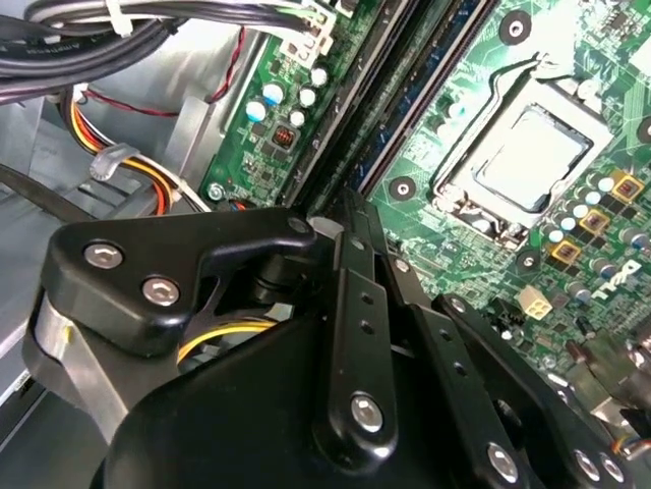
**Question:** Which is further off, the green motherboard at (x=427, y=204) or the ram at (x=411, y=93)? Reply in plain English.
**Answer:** Ranking the green motherboard at (x=427, y=204) and the ram at (x=411, y=93) by depth, the farther comes out as the green motherboard.

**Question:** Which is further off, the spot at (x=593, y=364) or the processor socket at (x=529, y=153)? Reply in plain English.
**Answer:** Ranking the spot at (x=593, y=364) and the processor socket at (x=529, y=153) by depth, the farther comes out as the spot at (x=593, y=364).

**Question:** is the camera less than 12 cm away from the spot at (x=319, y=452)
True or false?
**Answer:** true

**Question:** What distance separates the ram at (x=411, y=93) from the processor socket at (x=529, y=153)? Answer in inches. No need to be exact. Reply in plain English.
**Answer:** The direct distance between the ram at (x=411, y=93) and the processor socket at (x=529, y=153) works out to 2 in.

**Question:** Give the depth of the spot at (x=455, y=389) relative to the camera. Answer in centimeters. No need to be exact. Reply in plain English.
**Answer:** The spot at (x=455, y=389) sits 8 cm from the camera.

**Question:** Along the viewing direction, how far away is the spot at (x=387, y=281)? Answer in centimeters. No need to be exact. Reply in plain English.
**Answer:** Along the camera's viewing axis, the spot at (x=387, y=281) is 12 cm out.

